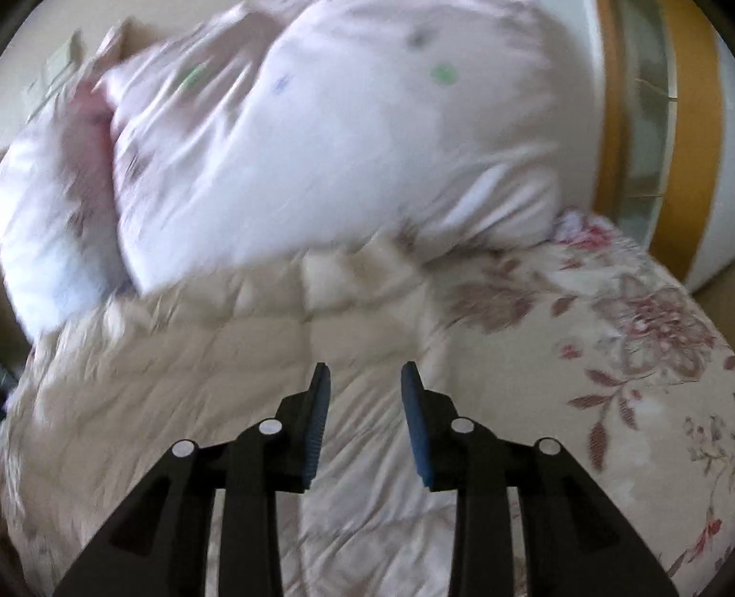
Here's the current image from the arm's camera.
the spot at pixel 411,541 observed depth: 0.124 m
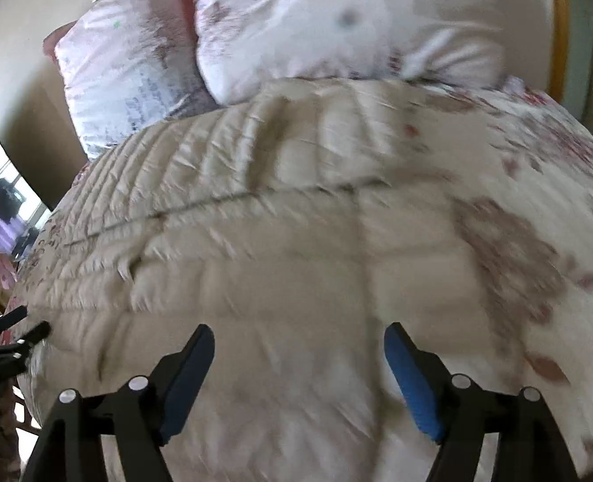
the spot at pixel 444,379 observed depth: 0.068 m
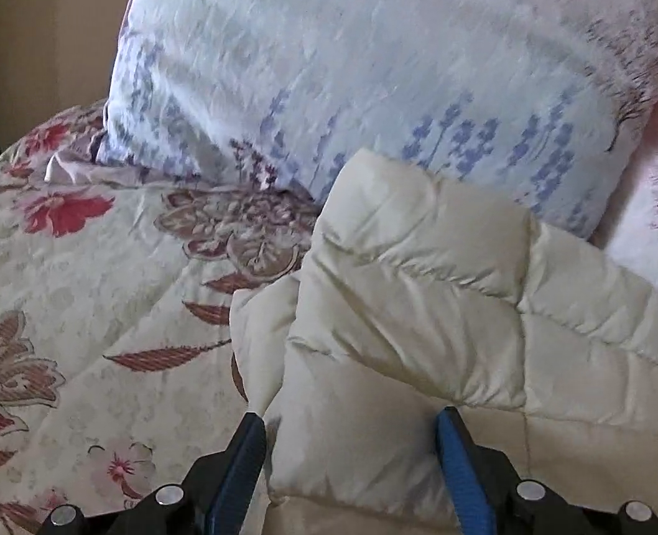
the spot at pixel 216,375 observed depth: 0.166 m
